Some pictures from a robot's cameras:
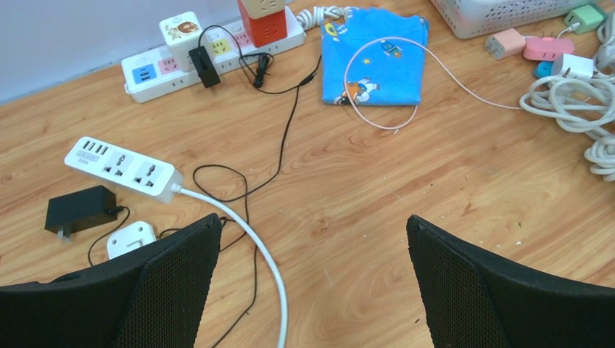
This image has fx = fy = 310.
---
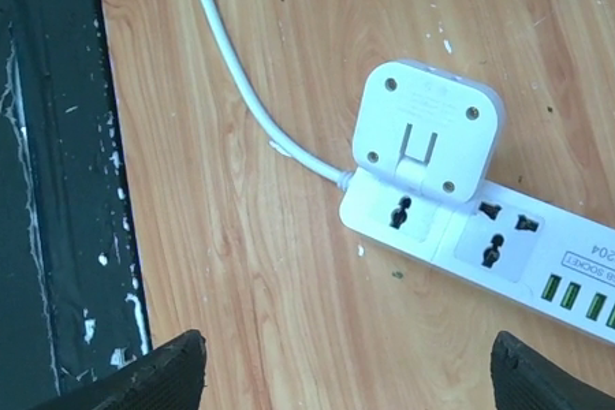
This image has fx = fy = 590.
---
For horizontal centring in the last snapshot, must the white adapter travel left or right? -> left
